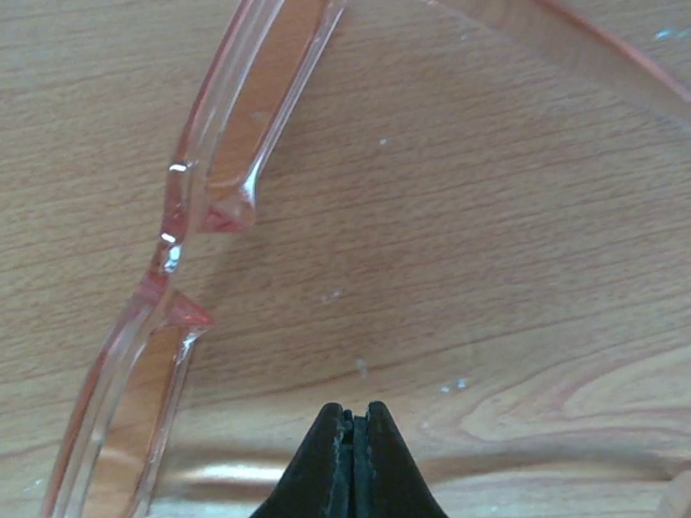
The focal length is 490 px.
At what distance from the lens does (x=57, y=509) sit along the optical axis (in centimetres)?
12.1

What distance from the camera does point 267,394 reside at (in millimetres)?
121

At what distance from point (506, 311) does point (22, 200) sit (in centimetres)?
12.2

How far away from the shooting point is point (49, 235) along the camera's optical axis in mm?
119

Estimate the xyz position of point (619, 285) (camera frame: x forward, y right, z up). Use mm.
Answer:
(121, 69, -7)

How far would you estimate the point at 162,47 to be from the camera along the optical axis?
118mm

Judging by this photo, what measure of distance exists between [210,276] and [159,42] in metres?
0.058

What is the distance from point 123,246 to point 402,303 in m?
0.070

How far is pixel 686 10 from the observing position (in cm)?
11.9

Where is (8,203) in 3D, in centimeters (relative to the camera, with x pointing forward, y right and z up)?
(11.8, -8.3, 1.4)

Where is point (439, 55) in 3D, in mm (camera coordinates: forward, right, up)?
(119, 23, 50)

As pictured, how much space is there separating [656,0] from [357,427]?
0.412 feet

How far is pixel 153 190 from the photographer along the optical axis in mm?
119

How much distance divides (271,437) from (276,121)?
0.257 feet

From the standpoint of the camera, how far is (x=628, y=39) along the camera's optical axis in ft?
0.391

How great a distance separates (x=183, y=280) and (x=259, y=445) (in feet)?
0.148

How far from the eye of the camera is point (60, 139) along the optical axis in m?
0.118

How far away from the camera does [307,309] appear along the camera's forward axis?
12.0 cm
